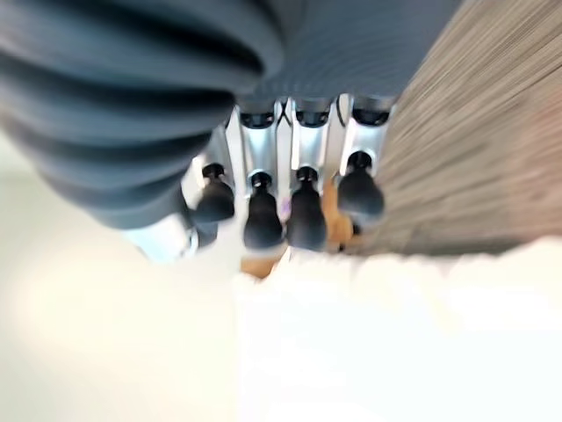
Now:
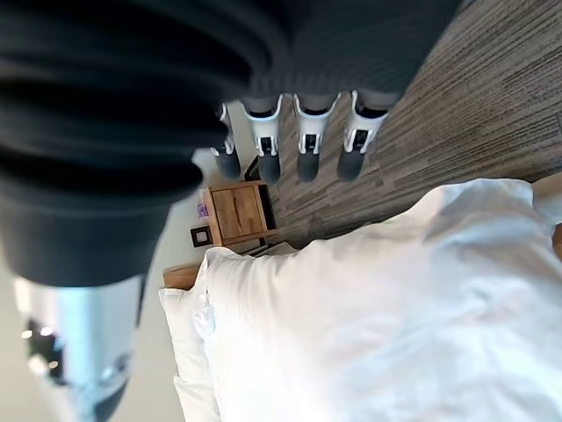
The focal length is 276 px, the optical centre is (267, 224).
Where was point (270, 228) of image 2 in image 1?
[355, 235]
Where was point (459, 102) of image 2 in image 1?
out of view
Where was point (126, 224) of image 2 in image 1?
on the gripper
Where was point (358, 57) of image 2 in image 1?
on the gripper
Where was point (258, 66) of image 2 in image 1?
on the gripper
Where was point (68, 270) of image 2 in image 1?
on the gripper
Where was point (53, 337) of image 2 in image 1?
moved
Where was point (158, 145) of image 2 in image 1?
on the gripper
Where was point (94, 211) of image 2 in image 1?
on the gripper
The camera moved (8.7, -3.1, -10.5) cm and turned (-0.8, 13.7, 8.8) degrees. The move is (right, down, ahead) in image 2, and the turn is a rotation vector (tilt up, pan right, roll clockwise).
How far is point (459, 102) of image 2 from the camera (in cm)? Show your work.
In image 1: out of view, so can't triangulate
Depth ≈ 63.9 cm
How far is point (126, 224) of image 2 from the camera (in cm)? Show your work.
In image 1: it moves with the camera, so can't triangulate
Depth ≈ 7.3 cm
